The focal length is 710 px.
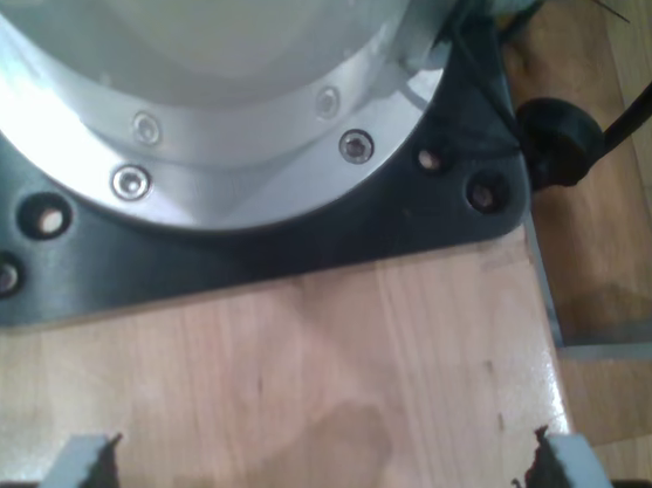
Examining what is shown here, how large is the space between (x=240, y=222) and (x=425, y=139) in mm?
49

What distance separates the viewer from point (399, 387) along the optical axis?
185 mm

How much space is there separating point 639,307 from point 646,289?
2.8 cm

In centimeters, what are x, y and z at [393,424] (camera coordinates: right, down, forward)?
(1.8, 4.7, 18.3)

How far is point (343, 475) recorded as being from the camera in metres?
0.181

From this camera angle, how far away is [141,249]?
172 millimetres

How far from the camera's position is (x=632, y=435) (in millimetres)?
940

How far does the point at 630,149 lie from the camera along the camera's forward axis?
3.490ft

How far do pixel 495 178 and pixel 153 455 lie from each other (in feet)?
0.369

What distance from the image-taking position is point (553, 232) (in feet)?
3.397

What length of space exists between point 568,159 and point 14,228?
0.476 feet

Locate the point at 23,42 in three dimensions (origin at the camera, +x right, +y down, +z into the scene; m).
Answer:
(-0.039, -0.026, 0.095)

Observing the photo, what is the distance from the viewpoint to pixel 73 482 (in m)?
0.111

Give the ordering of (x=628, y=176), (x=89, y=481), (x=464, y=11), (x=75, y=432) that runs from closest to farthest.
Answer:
(x=89, y=481)
(x=464, y=11)
(x=75, y=432)
(x=628, y=176)

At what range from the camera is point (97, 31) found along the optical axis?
0.083 m

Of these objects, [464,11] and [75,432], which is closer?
[464,11]

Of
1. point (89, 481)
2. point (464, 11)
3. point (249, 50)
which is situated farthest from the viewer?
point (464, 11)

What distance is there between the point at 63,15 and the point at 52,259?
0.353ft

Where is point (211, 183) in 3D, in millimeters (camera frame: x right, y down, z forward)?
(-23, -12, 143)

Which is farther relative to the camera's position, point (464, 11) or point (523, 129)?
point (523, 129)

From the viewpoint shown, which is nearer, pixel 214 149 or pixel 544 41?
pixel 214 149

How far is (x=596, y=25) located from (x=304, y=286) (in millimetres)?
1062

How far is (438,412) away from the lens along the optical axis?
0.185 meters
